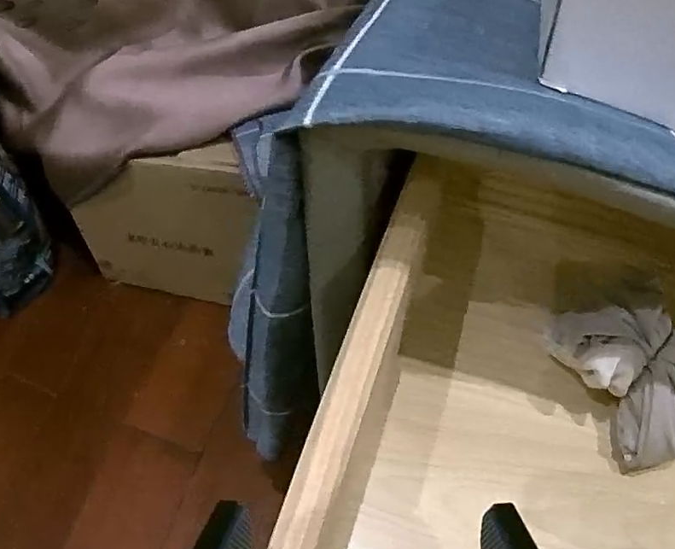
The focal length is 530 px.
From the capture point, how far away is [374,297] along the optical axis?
0.201 meters

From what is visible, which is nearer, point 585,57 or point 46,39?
point 585,57

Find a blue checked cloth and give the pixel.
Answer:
(458, 37)

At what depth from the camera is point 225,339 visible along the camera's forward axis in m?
0.655

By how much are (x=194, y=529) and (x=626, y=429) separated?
455mm

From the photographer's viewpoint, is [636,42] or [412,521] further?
[412,521]

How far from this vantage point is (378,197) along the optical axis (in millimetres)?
232

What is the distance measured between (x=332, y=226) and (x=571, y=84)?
11.3 cm

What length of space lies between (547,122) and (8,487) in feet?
2.220

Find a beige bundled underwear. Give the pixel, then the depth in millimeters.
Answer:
(654,370), 214 millimeters

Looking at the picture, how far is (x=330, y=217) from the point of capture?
216 millimetres

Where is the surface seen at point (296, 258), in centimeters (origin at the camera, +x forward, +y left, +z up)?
(23.2, 1.8, 0.7)

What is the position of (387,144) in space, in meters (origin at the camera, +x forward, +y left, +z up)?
(0.174, -0.017, 0.044)

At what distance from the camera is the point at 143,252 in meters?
0.637

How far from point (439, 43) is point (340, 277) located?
4.54 inches

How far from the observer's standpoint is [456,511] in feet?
0.707

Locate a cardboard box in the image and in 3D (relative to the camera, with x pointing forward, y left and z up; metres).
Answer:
(169,226), at (0.581, 0.192, 0.059)

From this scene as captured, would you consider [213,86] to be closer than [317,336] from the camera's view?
No

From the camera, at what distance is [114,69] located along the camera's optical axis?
55.5cm

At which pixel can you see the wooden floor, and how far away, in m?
(31, 464), 0.544 m

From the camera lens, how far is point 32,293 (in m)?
0.707

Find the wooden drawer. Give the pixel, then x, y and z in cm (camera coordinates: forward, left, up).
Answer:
[338,379], at (17.9, 0.0, -3.6)
